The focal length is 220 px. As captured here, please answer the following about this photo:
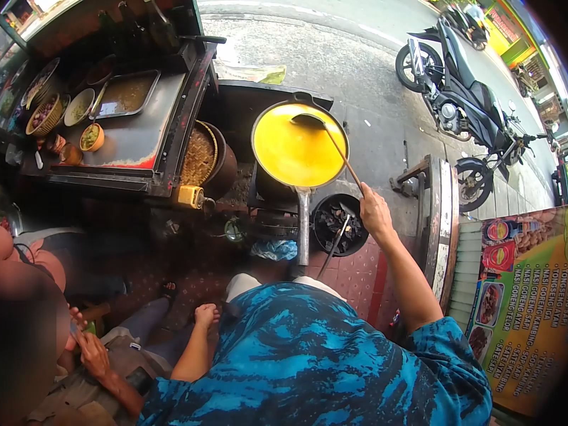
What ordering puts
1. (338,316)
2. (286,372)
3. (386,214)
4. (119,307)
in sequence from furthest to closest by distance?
(119,307) > (386,214) > (338,316) > (286,372)

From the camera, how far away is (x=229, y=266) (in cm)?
122.6

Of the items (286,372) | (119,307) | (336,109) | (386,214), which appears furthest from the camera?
(336,109)

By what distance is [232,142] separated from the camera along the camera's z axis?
1.210 m

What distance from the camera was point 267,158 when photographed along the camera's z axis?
2.257ft

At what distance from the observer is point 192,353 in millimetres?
403

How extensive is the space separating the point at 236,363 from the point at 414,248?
1.602 metres

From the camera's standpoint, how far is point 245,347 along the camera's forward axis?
0.780 feet

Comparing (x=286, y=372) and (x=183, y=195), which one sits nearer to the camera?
(x=286, y=372)

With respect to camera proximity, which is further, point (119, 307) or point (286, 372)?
point (119, 307)

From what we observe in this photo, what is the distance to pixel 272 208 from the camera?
97.1 centimetres

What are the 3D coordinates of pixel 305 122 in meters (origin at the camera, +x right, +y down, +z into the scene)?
(0.078, -0.310, 0.702)

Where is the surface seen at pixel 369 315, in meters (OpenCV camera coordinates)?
(0.609, 0.701, 1.314)

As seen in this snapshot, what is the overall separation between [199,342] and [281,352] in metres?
0.345

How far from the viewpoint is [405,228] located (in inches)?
57.80

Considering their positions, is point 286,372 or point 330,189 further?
point 330,189

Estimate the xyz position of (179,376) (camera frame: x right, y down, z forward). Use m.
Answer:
(-0.206, 0.338, 0.314)

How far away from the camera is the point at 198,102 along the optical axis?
628mm

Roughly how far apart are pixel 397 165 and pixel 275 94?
122.5 cm

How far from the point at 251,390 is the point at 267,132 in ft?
2.295

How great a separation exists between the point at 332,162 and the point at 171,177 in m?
0.490

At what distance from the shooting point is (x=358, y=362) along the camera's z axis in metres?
0.192

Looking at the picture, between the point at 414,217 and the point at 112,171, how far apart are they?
5.950 ft
